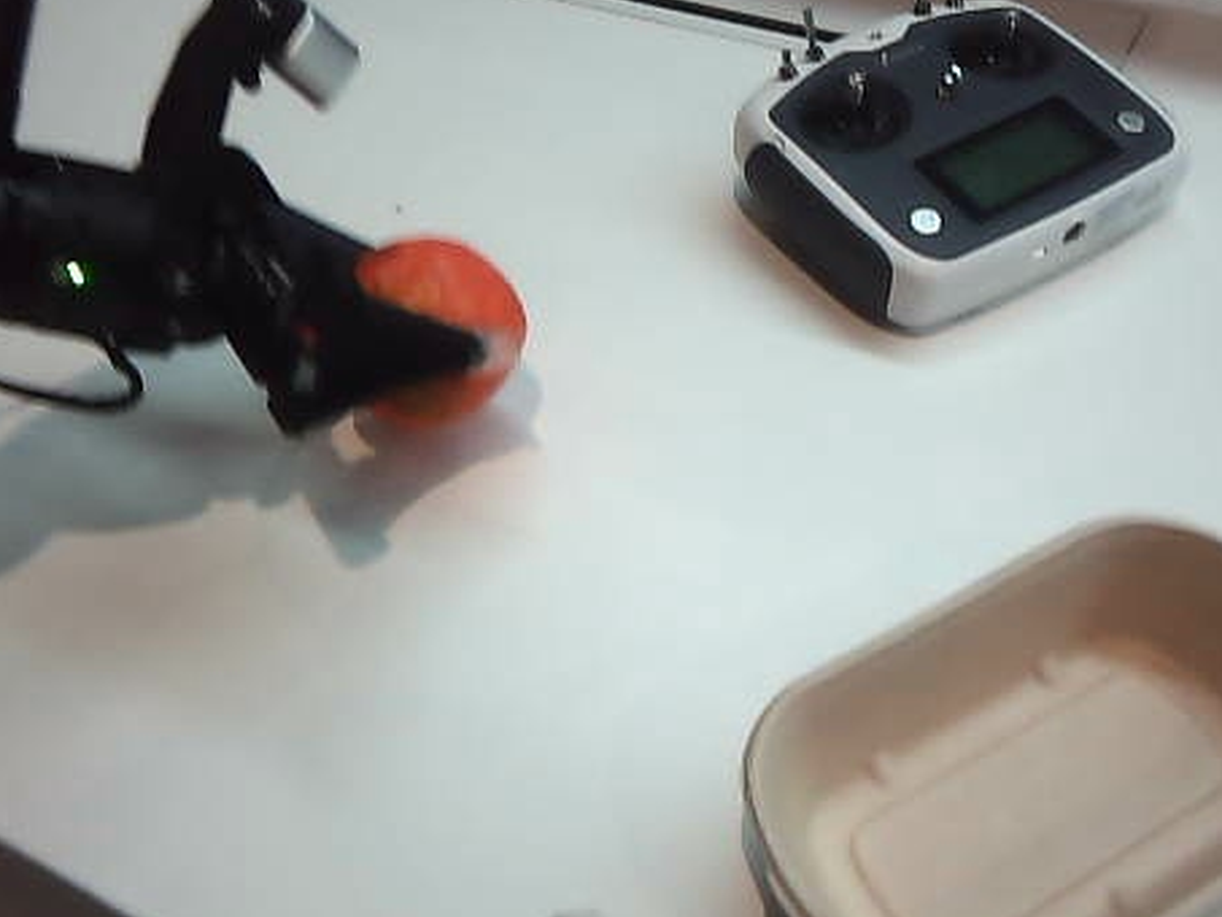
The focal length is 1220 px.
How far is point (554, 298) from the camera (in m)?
0.566
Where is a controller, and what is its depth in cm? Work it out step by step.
Pixel: (942, 160)
Edge pixels: (805, 55), (1079, 261)
Size in the image = sqrt((1079 - 805)^2 + (261 - 55)^2) = 343 px
Physical size ≈ 15.9 cm
Distance from the camera = focal length * physical size / size in the image = 1220 * 15.9 / 343 = 56.6 cm
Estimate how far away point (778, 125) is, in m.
0.551
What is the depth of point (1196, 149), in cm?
60.8
